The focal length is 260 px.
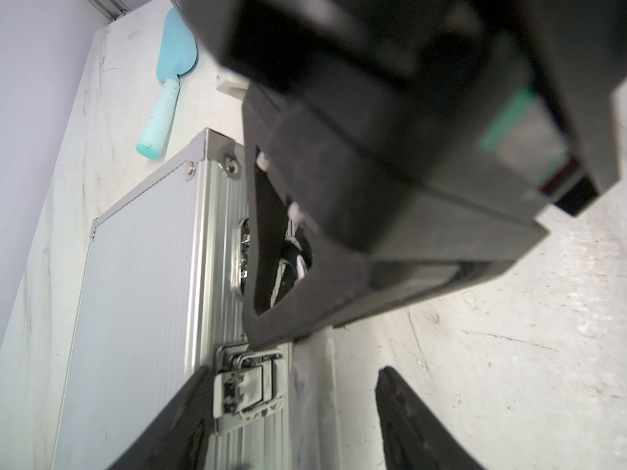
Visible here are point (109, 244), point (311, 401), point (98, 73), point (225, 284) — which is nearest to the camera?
point (311, 401)

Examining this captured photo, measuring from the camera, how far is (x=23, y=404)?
32.1 cm

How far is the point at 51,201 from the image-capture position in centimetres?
40.6

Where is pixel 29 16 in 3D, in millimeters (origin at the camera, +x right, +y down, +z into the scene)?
(-463, -334, 401)

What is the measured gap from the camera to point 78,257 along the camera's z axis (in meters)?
0.343

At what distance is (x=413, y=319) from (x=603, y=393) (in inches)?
3.48

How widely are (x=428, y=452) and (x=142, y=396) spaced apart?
11.4 centimetres

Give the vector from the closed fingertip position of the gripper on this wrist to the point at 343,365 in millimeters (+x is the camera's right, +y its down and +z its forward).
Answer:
(25, 36, 90)

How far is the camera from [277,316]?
0.249 feet

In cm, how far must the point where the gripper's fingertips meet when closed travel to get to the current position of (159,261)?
8.2

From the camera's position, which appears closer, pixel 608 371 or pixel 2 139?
pixel 608 371

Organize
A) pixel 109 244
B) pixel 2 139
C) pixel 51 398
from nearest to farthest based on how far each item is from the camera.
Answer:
pixel 109 244, pixel 51 398, pixel 2 139

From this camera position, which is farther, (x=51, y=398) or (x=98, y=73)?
(x=98, y=73)

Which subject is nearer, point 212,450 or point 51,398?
point 212,450

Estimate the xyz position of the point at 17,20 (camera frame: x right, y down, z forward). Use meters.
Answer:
(-0.469, -0.319, 0.390)

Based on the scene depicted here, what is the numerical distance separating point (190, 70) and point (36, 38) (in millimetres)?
327

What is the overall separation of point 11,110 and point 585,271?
691mm

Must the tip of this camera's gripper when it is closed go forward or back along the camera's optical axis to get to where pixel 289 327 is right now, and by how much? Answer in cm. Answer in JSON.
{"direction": "back", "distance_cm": 2.5}

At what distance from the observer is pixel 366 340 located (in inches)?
7.22

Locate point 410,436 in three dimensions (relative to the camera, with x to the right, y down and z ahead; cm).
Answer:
(2.5, 5.0, 7.2)

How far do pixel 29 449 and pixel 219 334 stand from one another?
1.354ft

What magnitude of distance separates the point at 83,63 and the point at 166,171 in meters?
0.557

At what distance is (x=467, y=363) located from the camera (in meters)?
0.159

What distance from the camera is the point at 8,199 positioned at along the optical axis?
0.385 m

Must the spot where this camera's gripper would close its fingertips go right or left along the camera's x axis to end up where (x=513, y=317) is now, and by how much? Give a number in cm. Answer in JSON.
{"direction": "right", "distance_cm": 11.8}

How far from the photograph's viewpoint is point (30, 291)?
0.373 metres

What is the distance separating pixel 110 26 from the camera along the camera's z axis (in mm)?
460
